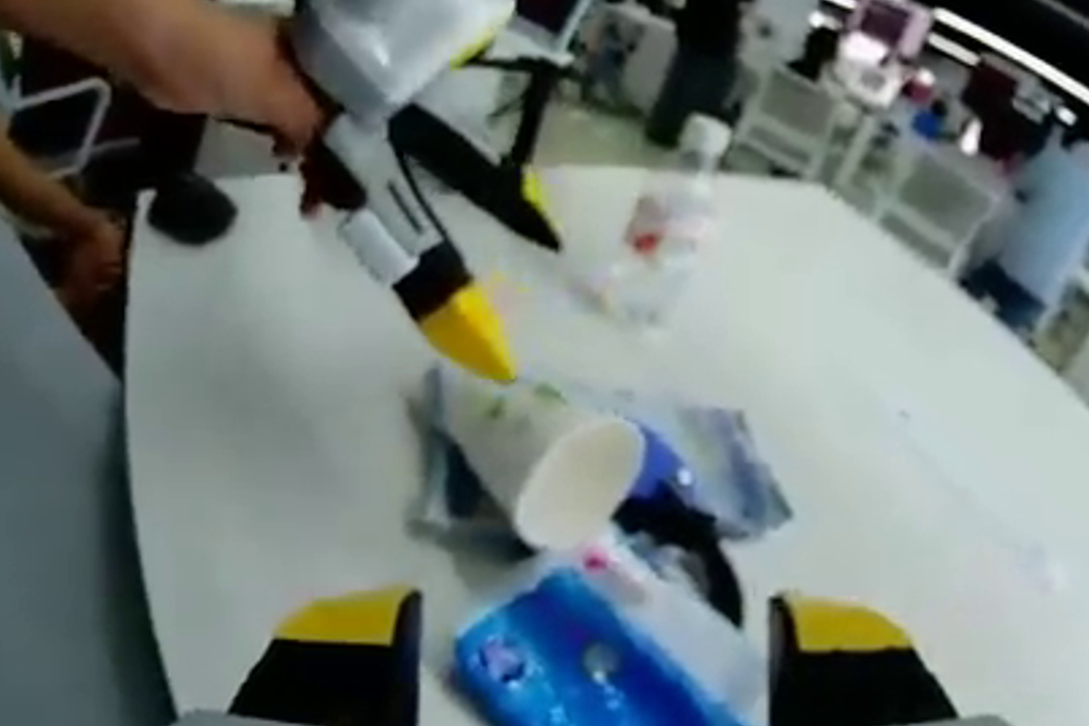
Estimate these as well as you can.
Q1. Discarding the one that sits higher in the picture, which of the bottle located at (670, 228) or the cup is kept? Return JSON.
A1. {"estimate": "the cup"}

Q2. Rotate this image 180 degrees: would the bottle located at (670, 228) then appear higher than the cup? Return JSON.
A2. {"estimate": "no"}

